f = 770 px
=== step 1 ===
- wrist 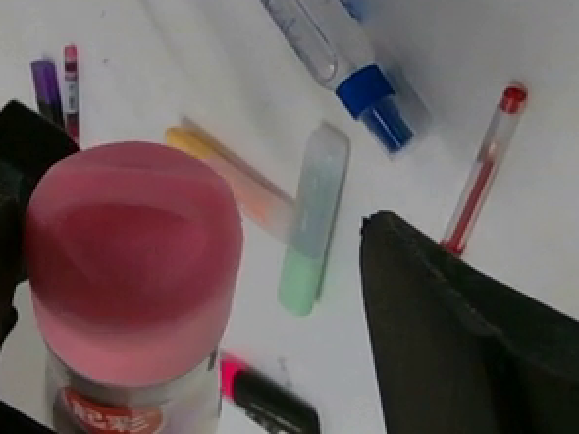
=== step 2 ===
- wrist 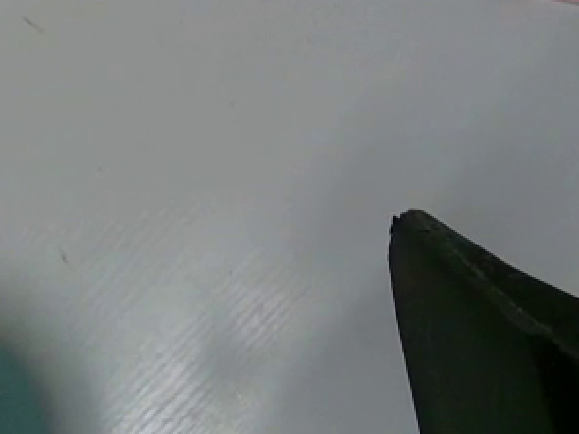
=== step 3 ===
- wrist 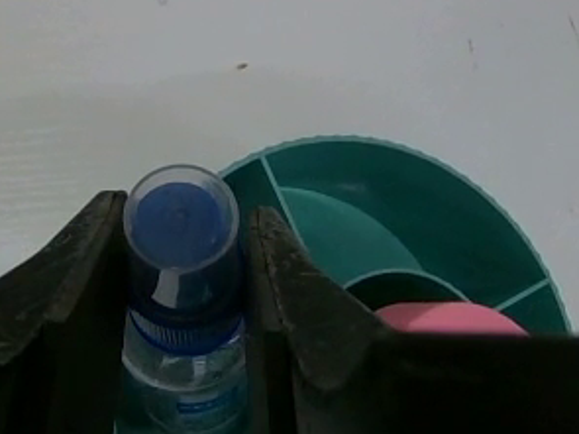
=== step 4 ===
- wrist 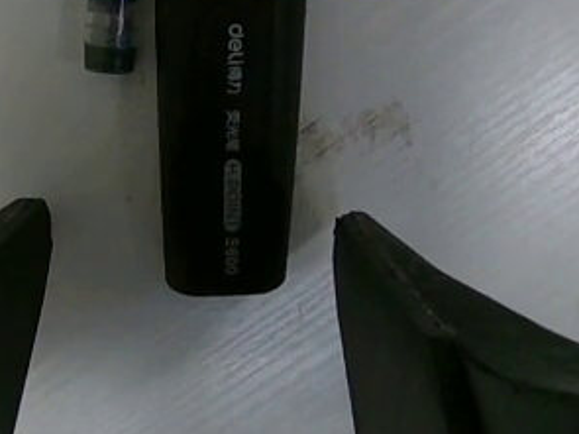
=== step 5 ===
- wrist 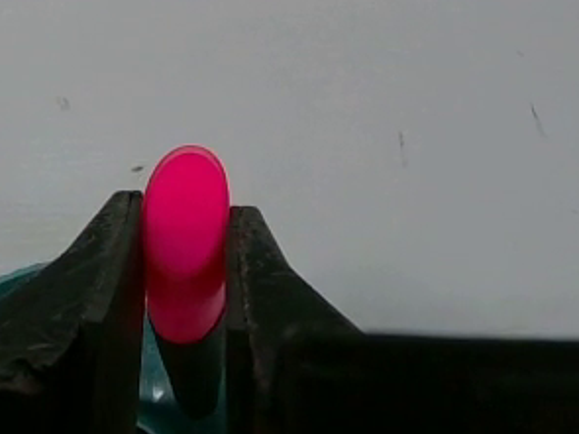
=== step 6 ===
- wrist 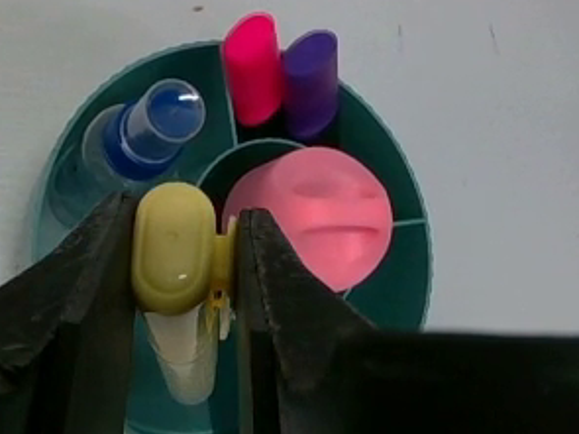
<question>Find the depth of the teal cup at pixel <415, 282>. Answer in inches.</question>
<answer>11.8</answer>
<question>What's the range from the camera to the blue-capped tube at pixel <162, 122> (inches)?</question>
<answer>7.7</answer>
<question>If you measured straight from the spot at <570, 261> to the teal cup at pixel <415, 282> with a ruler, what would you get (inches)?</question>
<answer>7.3</answer>
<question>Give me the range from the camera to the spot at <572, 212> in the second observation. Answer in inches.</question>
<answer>15.7</answer>
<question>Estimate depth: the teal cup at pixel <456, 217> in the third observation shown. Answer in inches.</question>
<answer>10.5</answer>
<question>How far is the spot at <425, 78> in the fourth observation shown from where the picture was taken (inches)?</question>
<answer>6.1</answer>
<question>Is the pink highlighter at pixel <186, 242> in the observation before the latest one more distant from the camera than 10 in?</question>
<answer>nope</answer>
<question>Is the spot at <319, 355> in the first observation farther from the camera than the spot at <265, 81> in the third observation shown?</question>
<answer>yep</answer>
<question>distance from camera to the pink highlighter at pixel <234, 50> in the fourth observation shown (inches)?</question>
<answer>5.2</answer>
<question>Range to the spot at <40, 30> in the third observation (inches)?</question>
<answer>12.2</answer>
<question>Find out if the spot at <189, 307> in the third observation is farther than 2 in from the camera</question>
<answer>yep</answer>
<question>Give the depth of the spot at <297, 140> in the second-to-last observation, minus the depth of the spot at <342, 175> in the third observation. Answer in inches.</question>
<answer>3.0</answer>
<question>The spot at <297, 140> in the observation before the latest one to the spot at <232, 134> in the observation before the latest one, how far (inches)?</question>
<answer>1.1</answer>
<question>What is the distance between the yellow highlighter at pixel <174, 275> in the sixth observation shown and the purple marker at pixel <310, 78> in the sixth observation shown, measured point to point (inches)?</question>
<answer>5.8</answer>
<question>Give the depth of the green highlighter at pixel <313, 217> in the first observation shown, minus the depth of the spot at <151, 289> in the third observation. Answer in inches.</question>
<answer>11.3</answer>
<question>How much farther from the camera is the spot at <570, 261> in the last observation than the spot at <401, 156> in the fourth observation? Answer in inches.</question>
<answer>11.4</answer>
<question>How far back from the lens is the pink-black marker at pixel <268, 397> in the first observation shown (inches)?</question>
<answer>20.8</answer>
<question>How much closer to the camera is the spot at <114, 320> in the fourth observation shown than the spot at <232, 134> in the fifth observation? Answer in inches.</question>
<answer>7.1</answer>
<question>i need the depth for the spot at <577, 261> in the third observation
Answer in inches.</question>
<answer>14.9</answer>
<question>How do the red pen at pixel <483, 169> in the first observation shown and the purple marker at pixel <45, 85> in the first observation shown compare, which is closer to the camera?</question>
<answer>red pen</answer>
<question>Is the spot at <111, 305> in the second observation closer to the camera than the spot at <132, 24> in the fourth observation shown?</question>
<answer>nope</answer>
